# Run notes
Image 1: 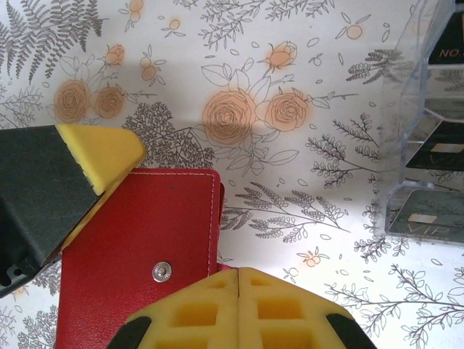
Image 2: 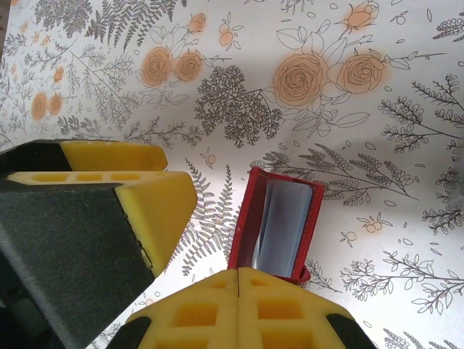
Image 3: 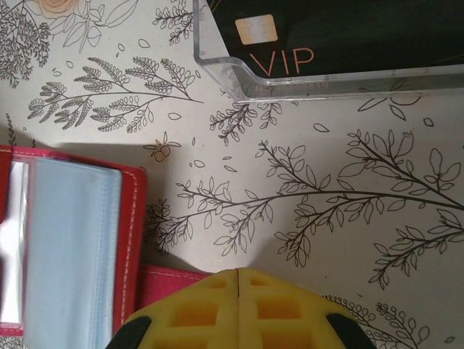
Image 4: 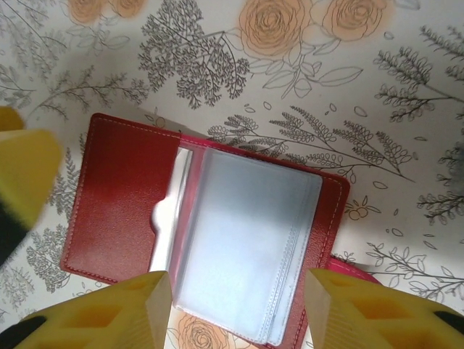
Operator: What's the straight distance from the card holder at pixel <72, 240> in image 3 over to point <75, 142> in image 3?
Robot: 5.2 centimeters
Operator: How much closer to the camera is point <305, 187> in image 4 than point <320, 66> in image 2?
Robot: 4.9 centimeters
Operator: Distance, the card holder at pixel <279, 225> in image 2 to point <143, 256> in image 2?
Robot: 10.8 centimeters
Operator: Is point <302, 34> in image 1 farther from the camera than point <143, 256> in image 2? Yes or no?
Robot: yes
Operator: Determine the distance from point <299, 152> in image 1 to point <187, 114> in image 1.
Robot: 8.8 centimeters
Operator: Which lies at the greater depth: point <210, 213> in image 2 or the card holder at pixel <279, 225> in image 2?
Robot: point <210, 213> in image 2
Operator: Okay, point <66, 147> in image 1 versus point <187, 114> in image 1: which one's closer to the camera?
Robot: point <66, 147> in image 1
